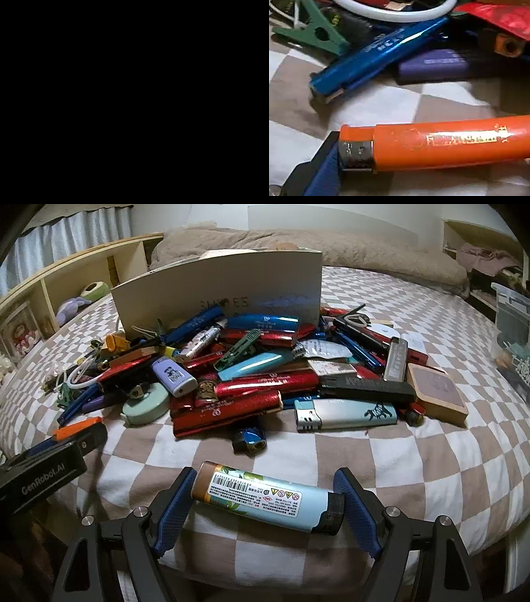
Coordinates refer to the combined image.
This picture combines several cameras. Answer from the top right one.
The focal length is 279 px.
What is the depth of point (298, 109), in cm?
12.2
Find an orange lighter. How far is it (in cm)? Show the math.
Location: (442, 143)
Edge pixels: (438, 122), (441, 168)
Size in the image = sqrt((441 - 438)^2 + (168 - 122)^2) = 46 px
Physical size ≈ 1.8 cm
Distance = focal length * physical size / size in the image = 279 * 1.8 / 46 = 10.9 cm
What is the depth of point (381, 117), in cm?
12.7
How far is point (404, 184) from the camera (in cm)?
10.8
